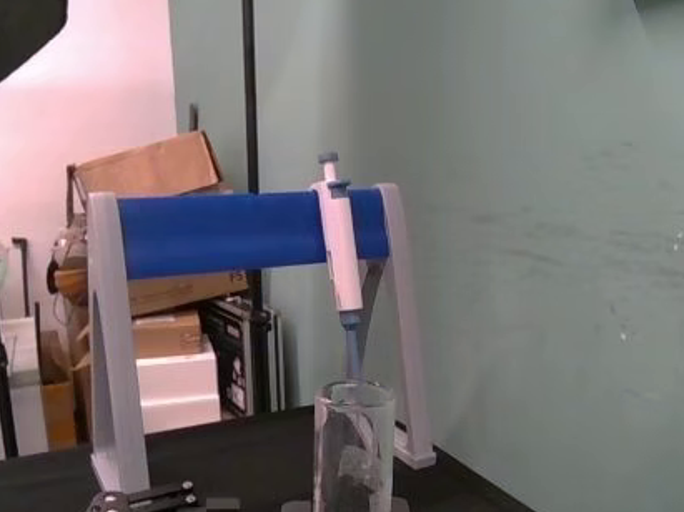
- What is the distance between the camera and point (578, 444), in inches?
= 35.2
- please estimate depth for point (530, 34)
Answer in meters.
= 0.909
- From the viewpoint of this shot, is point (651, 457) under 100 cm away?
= Yes
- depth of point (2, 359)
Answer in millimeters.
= 1014
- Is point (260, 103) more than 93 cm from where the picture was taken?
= Yes
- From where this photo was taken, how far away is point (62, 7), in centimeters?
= 112.4
